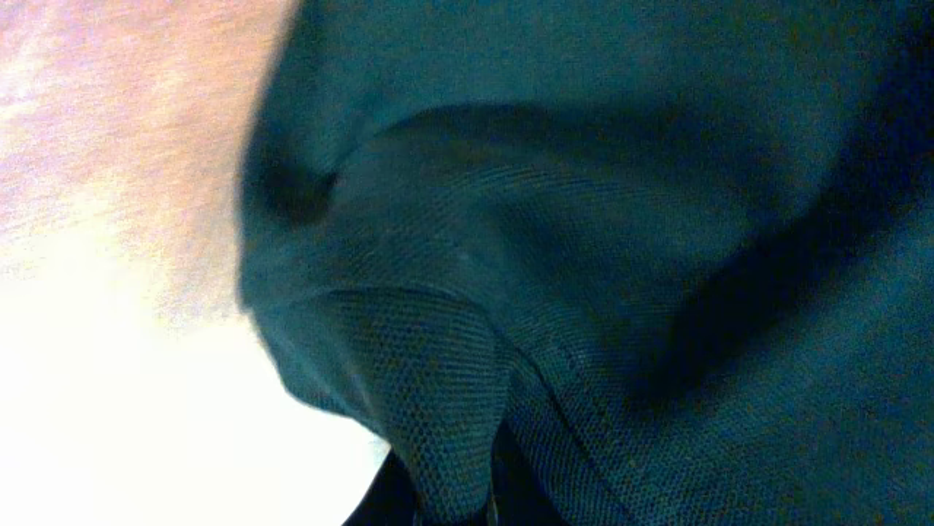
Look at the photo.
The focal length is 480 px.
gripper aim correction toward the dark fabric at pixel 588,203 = 3 cm right and 3 cm up
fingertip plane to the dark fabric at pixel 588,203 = 5 cm
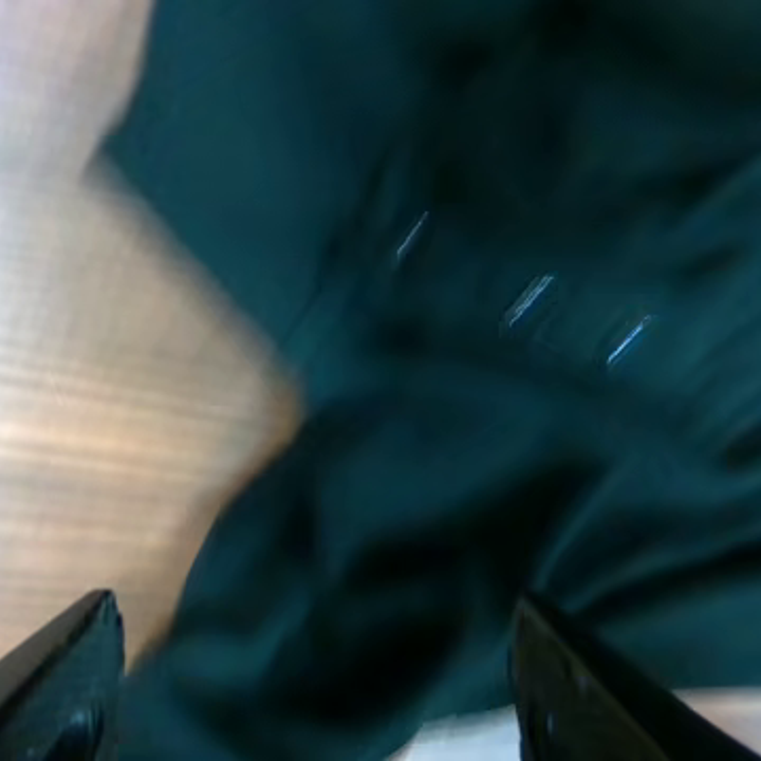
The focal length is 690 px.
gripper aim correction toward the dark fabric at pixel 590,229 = 8 cm right and 3 cm up
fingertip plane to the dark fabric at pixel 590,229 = 12 cm
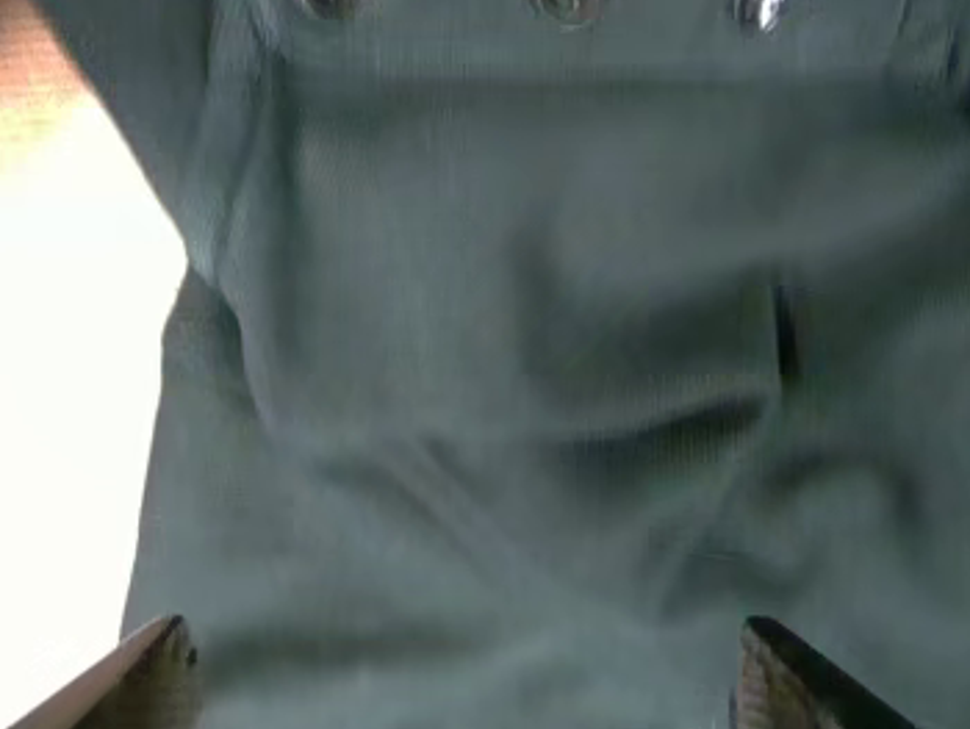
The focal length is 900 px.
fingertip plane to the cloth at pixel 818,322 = 11 cm
